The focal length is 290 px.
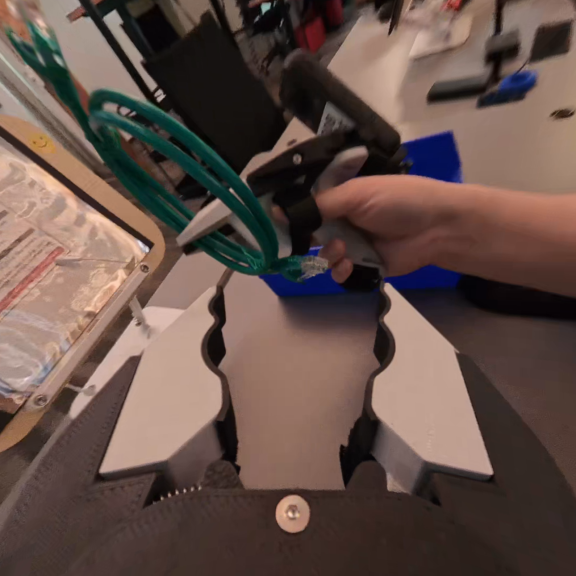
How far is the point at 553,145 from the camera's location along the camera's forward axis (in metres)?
0.46

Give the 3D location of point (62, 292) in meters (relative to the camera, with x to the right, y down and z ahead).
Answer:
(-0.266, 0.011, 0.363)

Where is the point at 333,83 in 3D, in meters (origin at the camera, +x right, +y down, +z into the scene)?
(0.037, -0.155, 0.239)

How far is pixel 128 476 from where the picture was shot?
5.8cm

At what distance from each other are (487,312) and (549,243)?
0.457 ft

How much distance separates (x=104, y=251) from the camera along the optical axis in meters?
0.40

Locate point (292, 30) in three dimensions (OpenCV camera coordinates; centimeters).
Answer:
(8.0, -289.9, 363.9)

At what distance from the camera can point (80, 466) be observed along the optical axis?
0.198ft

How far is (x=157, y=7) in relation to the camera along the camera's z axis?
8.638 ft

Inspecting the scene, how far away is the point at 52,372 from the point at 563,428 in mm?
519

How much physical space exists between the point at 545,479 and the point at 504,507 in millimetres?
12

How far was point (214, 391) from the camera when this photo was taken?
0.08 metres

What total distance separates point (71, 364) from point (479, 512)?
408 mm

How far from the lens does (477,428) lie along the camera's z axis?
6.3 centimetres

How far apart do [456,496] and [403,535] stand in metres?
0.02

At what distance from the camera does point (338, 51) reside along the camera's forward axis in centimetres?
132.8

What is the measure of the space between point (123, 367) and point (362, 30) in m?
1.79

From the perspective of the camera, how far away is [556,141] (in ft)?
1.53
